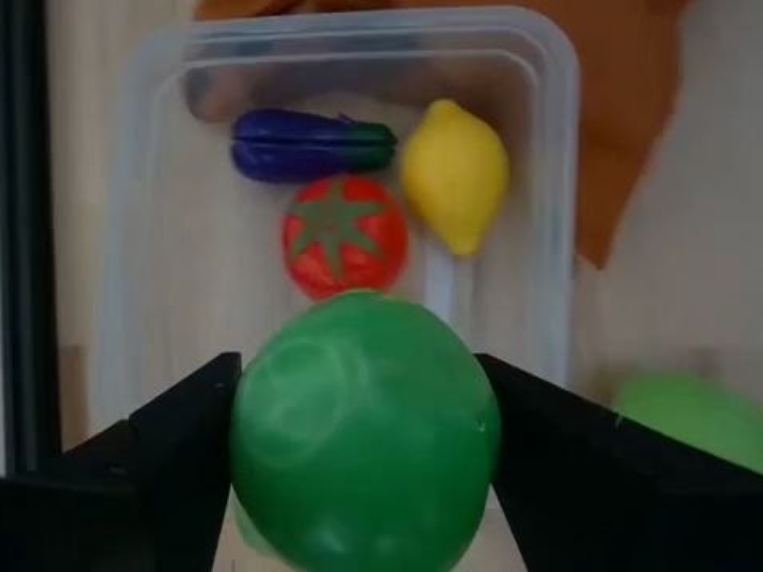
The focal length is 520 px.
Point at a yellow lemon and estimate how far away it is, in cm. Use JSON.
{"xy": [457, 169], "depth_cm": 19.9}
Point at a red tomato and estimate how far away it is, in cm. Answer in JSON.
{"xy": [344, 235], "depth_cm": 19.9}
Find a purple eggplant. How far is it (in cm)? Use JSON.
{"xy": [310, 142], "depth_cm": 22.3}
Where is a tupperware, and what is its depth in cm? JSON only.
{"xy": [522, 80], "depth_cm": 18.2}
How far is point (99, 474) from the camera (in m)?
0.059
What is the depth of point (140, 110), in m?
0.209
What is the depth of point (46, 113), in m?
0.285
